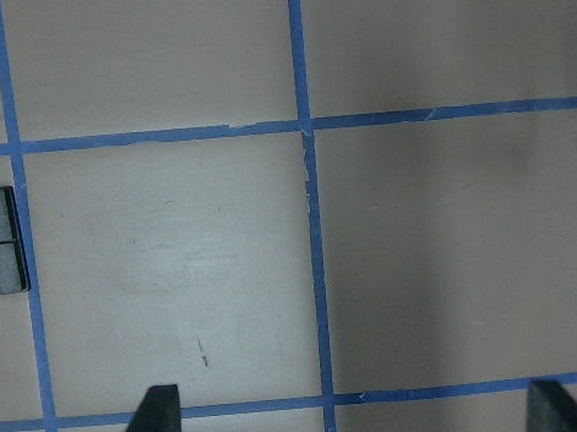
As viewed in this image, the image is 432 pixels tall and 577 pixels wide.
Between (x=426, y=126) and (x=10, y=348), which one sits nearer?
(x=426, y=126)

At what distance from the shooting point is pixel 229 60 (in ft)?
1.496

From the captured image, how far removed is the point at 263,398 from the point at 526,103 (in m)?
0.334

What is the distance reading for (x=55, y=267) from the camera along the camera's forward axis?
48.4cm

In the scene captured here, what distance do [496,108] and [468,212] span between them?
89mm

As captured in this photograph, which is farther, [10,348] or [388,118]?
[10,348]

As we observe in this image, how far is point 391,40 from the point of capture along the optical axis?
0.452 metres

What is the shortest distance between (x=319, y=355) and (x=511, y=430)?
0.184 m

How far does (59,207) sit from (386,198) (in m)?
0.272

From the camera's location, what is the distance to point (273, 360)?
19.47 inches

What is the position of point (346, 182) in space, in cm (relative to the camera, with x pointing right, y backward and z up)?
(4.8, -47.0, 2.8)

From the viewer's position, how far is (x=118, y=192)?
1.554 ft

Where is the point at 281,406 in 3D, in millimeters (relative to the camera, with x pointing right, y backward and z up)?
(-6, -500, -165)

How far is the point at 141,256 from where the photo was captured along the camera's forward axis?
0.482 metres

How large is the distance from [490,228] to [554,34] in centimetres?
16.7

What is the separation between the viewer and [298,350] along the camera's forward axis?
1.617 feet

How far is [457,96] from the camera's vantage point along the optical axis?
0.458 metres

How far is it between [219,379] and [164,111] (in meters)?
0.233

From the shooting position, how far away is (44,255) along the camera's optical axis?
483mm

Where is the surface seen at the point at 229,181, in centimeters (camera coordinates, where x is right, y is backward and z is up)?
(-4.9, -47.1, 2.9)
